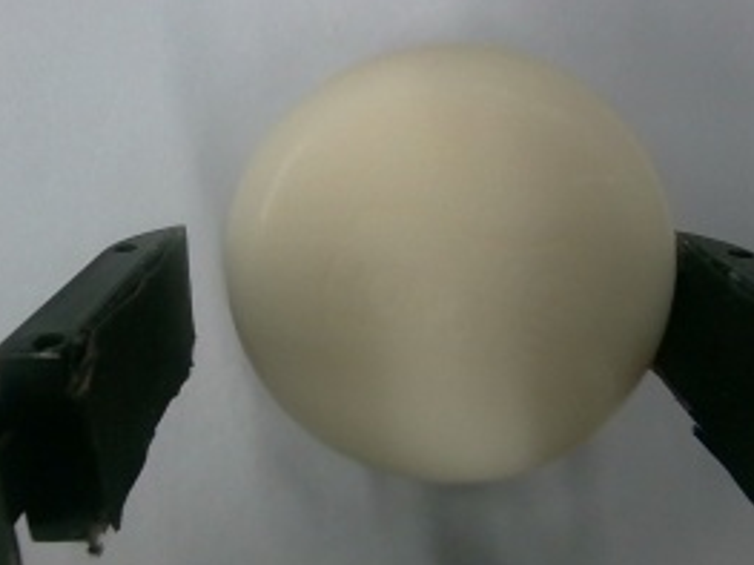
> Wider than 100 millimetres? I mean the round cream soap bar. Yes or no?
no
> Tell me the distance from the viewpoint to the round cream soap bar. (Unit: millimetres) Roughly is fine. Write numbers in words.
eighty-two millimetres
